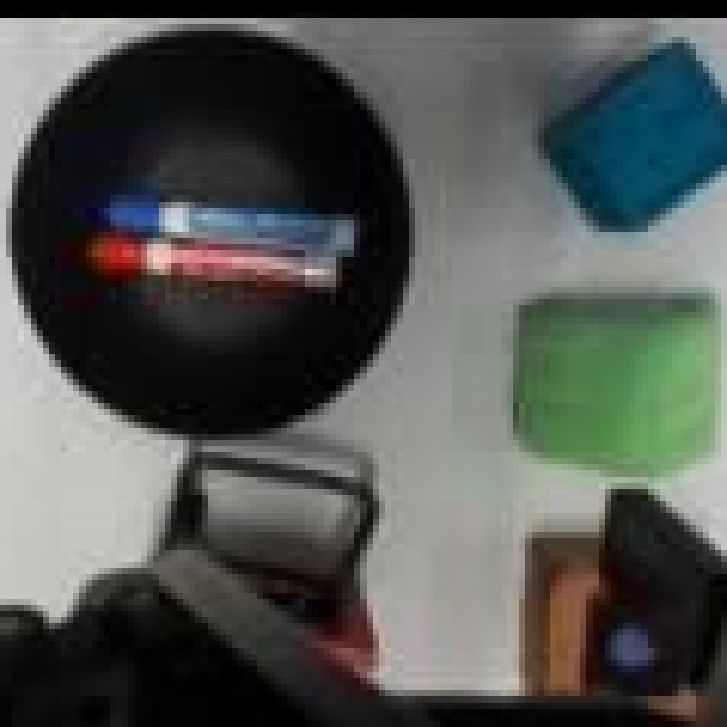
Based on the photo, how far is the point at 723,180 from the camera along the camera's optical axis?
15.44 inches

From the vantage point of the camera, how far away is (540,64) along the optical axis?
37.7 cm

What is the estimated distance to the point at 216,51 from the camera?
1.051 feet

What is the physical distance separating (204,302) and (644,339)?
21.1 centimetres

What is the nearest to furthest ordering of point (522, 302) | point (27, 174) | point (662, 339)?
point (27, 174) → point (662, 339) → point (522, 302)

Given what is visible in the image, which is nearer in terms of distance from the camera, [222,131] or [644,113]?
[644,113]

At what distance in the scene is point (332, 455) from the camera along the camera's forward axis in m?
0.403

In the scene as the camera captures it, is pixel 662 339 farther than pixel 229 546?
No

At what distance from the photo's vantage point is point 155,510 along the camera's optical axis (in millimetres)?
403

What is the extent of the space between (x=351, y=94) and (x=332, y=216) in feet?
0.216

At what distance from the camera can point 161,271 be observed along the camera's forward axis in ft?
1.186

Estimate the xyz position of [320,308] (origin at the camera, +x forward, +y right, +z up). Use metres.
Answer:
(0.378, -0.023, 0.028)

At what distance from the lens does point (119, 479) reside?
15.71 inches

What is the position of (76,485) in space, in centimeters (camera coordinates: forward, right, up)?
(39.8, -16.2, -6.9)

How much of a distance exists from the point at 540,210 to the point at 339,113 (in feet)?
0.390

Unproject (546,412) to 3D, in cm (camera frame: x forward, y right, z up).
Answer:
(38.0, 8.9, -2.5)

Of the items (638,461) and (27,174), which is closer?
(27,174)

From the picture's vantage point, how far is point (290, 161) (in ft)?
1.227

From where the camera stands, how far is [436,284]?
392 millimetres

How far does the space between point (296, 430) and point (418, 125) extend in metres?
0.167

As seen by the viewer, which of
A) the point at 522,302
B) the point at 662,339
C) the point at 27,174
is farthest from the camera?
the point at 522,302

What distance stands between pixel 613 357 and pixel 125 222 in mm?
241

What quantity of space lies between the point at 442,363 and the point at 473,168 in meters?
0.098
